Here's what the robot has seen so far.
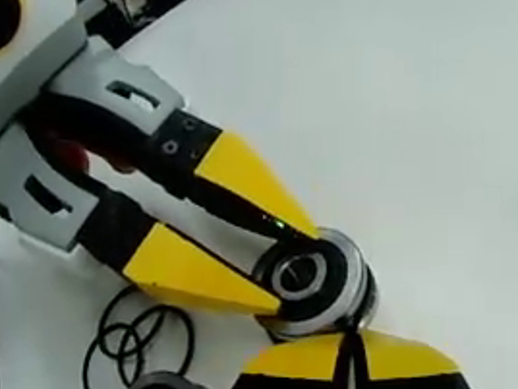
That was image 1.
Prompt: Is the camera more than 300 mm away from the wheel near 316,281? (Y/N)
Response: N

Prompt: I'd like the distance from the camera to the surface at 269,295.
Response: ~121 mm

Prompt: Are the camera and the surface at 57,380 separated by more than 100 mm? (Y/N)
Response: Y

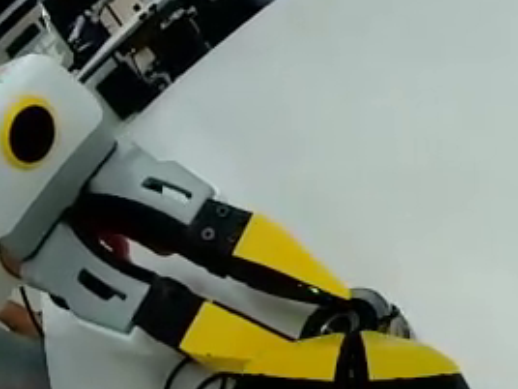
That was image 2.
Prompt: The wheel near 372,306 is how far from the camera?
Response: ~139 mm

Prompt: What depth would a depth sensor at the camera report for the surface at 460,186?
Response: ~173 mm

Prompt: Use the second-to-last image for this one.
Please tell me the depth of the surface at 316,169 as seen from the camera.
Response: ~188 mm

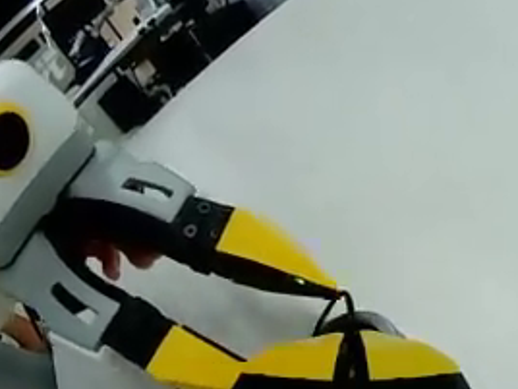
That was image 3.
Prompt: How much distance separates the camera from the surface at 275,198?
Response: ~269 mm

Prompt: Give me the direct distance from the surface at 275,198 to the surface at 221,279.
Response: ~64 mm

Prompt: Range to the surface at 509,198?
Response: ~156 mm

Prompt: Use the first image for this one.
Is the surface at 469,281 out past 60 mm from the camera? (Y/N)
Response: Y

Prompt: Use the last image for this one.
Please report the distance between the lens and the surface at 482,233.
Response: ~155 mm

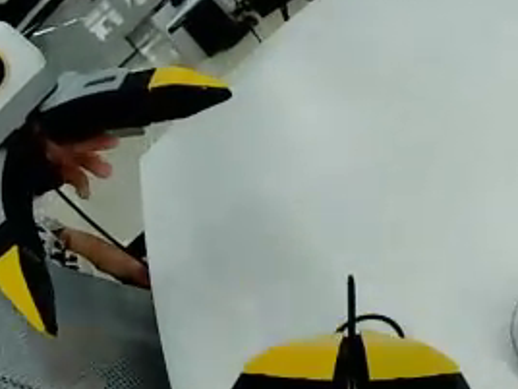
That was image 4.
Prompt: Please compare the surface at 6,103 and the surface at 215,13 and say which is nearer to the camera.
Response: The surface at 6,103

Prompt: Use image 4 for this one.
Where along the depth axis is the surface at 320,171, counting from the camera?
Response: ~280 mm

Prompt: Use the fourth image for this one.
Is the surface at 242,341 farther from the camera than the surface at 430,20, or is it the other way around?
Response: The surface at 430,20

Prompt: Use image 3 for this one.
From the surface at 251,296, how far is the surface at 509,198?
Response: ~141 mm

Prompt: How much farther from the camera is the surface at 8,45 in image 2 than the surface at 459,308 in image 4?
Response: 4769 mm

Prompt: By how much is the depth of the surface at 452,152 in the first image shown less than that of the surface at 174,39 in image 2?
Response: 3232 mm

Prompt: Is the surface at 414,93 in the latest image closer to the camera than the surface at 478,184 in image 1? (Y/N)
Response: N

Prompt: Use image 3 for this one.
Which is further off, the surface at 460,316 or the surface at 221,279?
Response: The surface at 221,279

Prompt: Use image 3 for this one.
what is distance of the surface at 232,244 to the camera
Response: ~152 mm

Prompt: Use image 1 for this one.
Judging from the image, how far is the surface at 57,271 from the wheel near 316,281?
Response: ~191 mm

